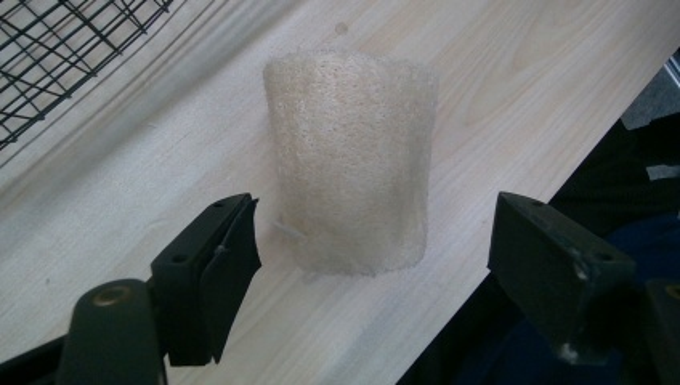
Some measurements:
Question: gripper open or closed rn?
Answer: Open

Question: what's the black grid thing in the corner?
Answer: It looks like part of a wire basket or rack.

Question: What depth does the camera see the spot at (185, 300) at? No need to be exact. Answer in a sentence.
Answer: Relative to the camera, the spot at (185, 300) sits at a depth of 7 cm.

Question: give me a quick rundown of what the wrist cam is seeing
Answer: Looking down at a light wood-grain tabletop with a beige, fibrous loofah-like piece lying between two black gripper fingers. Part of a black wire grid, probably a basket, shows at the top left. Past the table edge on the right it's mostly dark, with some blue.

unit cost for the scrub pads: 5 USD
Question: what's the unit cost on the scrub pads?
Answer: The scrub pads cost 5 USD each.

